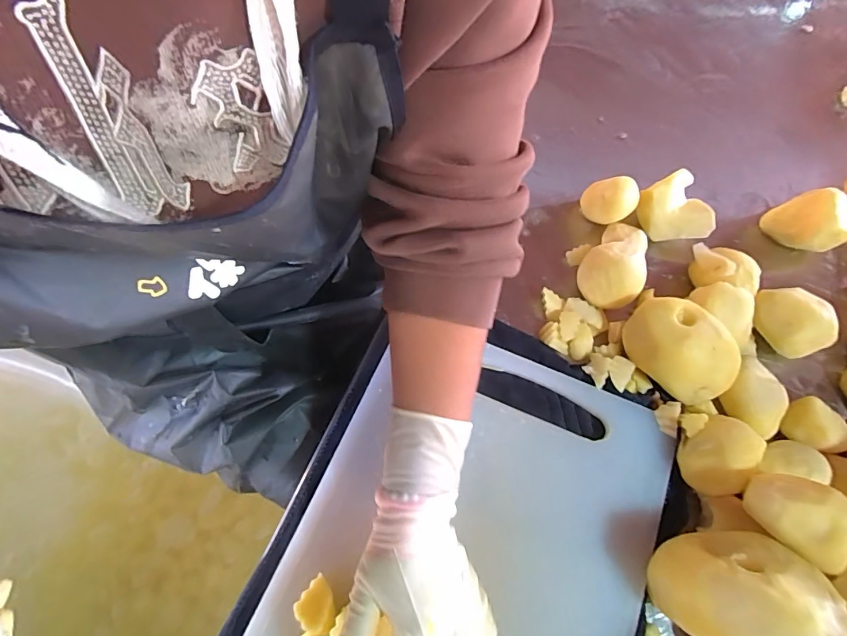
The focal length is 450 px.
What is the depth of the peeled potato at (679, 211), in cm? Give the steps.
Opposite edges: (667, 176), (704, 238)
Real size ≈ 7.8 cm
Size in pixels = √((704 − 667)² + (238 − 176)²) = 72 px
Depth = focal length × real size / size in pixels = 450 × 7.8 / 72 = 48.8 cm
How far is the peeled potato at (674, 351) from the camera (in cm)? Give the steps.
Opposite edges: (635, 308), (729, 388)
Real size ≈ 11.3 cm
Size in pixels = √((729 − 635)² + (388 − 308)²) = 123 px
Depth = focal length × real size / size in pixels = 450 × 11.3 / 123 = 41.3 cm
